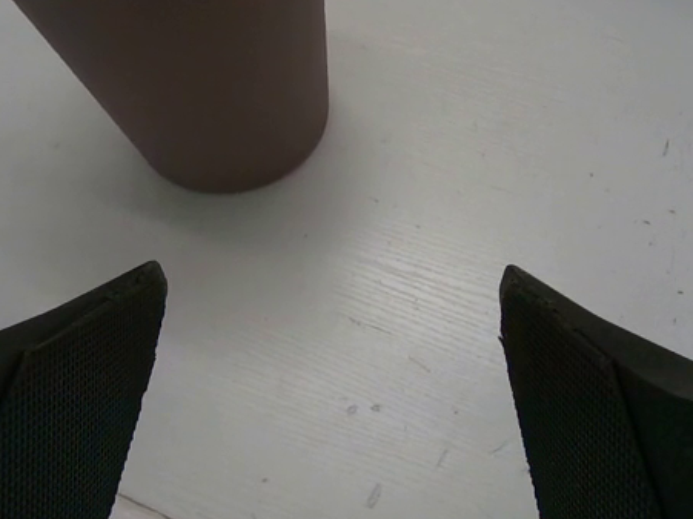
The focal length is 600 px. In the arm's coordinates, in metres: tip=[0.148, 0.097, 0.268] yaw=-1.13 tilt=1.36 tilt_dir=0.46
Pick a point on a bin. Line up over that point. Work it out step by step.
Bin: pixel (203, 51)
Spot straight below the gripper: (366, 425)
Gap right in the picture ≈ -0.078 m
Gap up in the picture ≈ 0.158 m
Picture right, in the arm's axes = (cos(yaw), sin(yaw)) = (cos(-1.13), sin(-1.13)) = (0.427, -0.904)
Picture up, in the arm's axes = (-sin(yaw), cos(yaw)) = (0.904, 0.427)
Move = gap right × picture right + gap up × picture up = -0.078 × (0.427, -0.904) + 0.158 × (0.904, 0.427) = (0.110, 0.138) m
Target = tip + move = (0.148, 0.097) + (0.110, 0.138) = (0.258, 0.235) m
Distance to move = √(0.110² + 0.138²) = 0.176 m
Lined up before moving (within 0.02 m)? 0.176 ≥ 0.02, so no
